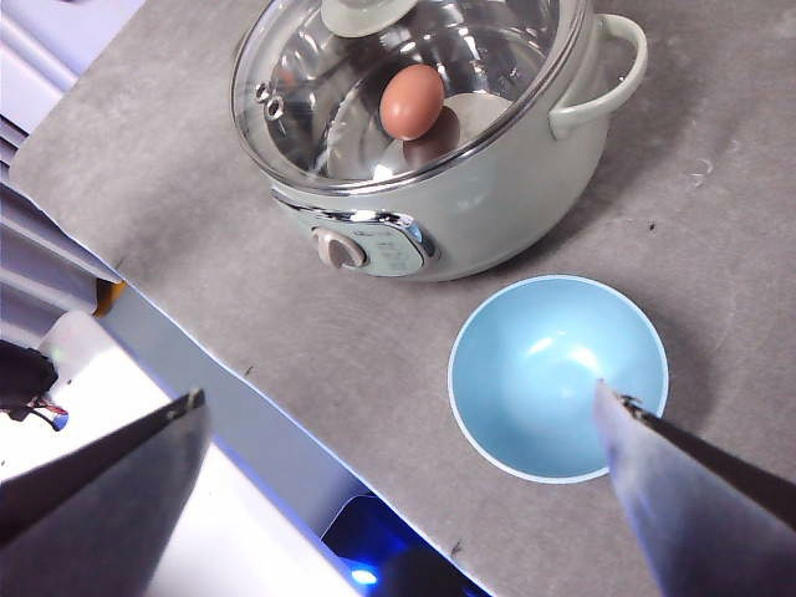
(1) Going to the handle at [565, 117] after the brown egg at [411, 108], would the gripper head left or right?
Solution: right
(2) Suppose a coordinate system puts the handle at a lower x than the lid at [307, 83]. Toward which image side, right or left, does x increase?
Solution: left
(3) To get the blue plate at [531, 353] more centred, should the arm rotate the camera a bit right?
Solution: yes
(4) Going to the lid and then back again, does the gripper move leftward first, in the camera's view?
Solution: yes
